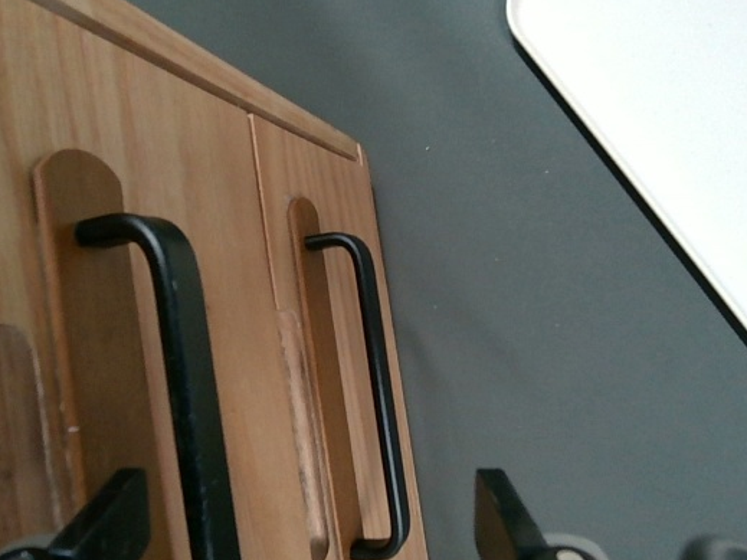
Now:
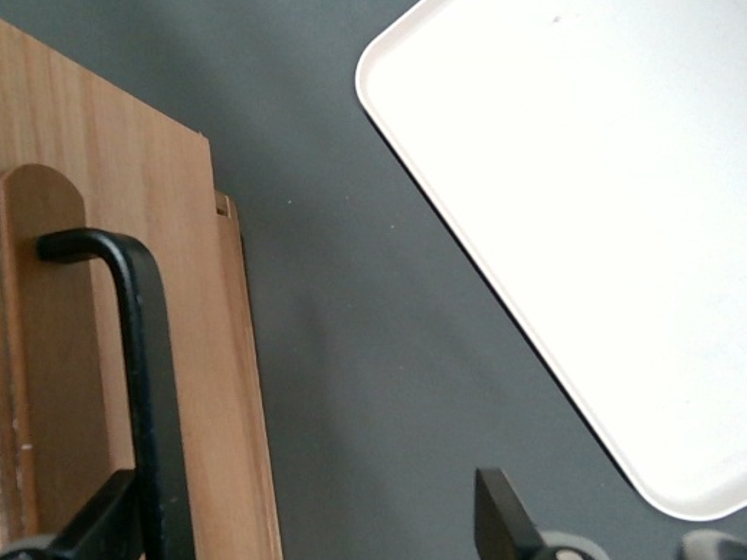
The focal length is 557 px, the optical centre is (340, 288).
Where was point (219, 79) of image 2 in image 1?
[345, 16]
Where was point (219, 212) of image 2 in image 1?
[350, 159]
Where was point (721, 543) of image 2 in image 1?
on the gripper
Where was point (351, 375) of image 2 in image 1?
[498, 332]
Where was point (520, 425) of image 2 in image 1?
[696, 387]
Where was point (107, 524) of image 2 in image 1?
on the gripper
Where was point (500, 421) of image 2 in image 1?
[672, 382]
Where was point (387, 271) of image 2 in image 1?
[541, 220]
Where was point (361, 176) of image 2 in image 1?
[511, 115]
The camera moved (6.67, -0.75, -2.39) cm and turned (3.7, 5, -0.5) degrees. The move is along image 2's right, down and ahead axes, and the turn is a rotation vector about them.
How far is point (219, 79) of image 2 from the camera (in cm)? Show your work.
In image 1: (345, 16)
Lens distortion: small
With the camera's turn undone = (345, 16) rotated by (-3.7, -5, 0.5) degrees = (299, 58)
Parallax in x = 299 − 219 = 80 px
Pixels from centre = 299 − 340 = -41 px
Depth = (focal length × move right − pixels from centre × move ahead) ÷ parallax = (557 × 6.67 − (-41) × (-2.39)) ÷ 80 = (3715.19 − 97.99) ÷ 80 = 3617.2 ÷ 80 = 45.2 cm
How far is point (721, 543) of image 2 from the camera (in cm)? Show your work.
In image 1: it moves with the camera, so can't triangulate
Depth ≈ 9.8 cm
